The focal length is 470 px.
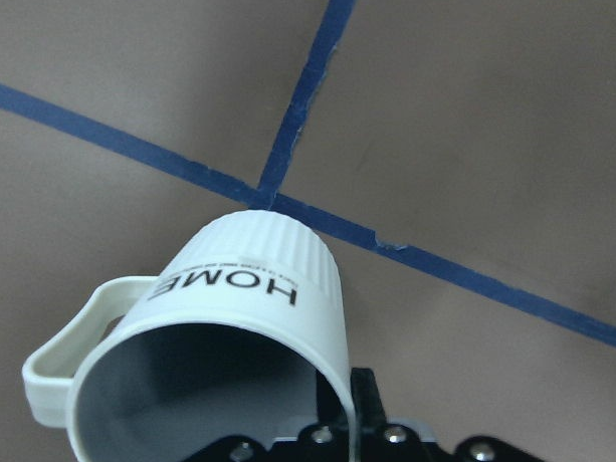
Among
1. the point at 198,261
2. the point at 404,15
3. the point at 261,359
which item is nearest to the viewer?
the point at 198,261

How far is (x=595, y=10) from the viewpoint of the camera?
0.192 m

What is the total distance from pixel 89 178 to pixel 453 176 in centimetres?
16.5

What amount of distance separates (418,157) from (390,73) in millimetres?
38

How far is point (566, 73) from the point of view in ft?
0.653

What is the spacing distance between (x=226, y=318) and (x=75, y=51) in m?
0.148

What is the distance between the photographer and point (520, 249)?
8.69 inches

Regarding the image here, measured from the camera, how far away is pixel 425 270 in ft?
0.735

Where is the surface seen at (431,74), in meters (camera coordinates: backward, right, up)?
(-0.199, 0.053, 0.067)

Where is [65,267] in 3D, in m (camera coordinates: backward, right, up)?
(-0.225, -0.117, -0.018)

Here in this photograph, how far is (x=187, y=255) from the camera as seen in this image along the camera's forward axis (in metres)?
0.169

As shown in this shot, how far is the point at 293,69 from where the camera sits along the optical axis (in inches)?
7.85

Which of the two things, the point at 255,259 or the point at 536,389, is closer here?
the point at 255,259

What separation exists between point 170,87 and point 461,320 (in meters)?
0.175

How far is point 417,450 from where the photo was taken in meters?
0.108

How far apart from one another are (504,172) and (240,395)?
153 mm

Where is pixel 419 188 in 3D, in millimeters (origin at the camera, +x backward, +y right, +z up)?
(-213, 51, 20)

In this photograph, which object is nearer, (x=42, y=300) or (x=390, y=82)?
(x=390, y=82)

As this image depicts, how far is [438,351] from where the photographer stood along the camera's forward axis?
0.236 m

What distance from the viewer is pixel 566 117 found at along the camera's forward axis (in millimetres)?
204

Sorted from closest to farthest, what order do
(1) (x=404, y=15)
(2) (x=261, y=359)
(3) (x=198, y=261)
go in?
1. (3) (x=198, y=261)
2. (1) (x=404, y=15)
3. (2) (x=261, y=359)

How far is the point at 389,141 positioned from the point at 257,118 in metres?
0.059

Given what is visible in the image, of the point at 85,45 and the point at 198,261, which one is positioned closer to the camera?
the point at 198,261
